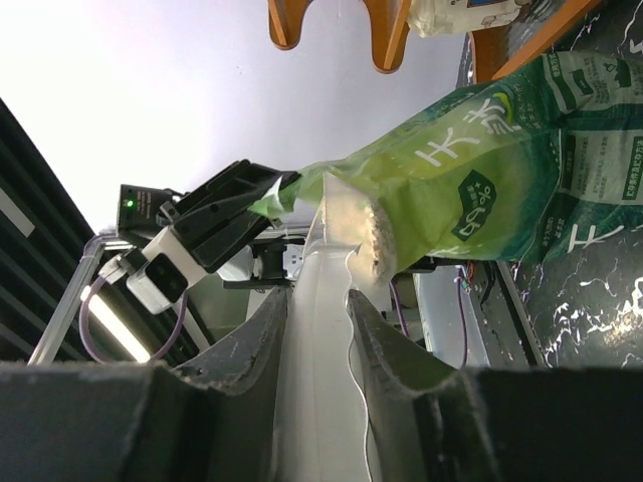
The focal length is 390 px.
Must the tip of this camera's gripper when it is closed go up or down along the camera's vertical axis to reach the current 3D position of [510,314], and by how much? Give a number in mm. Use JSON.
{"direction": "down", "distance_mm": 77}

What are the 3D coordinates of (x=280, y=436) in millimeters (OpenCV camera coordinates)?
(-12, 49, 101)

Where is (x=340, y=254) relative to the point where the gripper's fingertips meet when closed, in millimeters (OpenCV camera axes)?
(8, -15, 18)

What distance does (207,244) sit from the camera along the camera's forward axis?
35.3 centimetres

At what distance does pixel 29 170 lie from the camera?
2.246 m

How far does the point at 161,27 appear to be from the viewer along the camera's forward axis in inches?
27.14

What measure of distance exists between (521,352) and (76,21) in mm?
892

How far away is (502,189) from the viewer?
217 millimetres

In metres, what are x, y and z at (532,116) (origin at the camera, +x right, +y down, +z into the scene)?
(0.121, -0.075, 0.228)

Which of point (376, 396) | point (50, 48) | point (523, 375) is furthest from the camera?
point (50, 48)

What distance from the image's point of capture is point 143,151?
900 millimetres

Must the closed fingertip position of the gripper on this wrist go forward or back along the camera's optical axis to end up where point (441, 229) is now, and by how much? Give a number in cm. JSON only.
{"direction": "forward", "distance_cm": 5.6}

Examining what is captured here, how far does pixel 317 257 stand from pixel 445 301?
769mm

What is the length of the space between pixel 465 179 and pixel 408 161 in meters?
0.031

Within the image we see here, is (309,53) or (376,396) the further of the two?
(309,53)

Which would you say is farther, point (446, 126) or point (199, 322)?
point (199, 322)

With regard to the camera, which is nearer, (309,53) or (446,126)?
(446,126)

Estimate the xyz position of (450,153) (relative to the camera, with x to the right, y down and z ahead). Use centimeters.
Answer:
(6.7, -4.9, 21.0)

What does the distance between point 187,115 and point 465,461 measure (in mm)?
896

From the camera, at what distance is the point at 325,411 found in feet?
0.349

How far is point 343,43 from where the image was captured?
2.316 feet

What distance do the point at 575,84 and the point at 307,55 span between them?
1.879 ft

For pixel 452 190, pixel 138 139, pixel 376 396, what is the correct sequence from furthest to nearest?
pixel 138 139 → pixel 452 190 → pixel 376 396

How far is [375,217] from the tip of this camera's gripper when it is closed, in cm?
5.1

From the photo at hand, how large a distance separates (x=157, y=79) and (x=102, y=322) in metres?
2.541

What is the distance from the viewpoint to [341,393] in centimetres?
11.0

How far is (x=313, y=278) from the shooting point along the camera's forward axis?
0.493ft
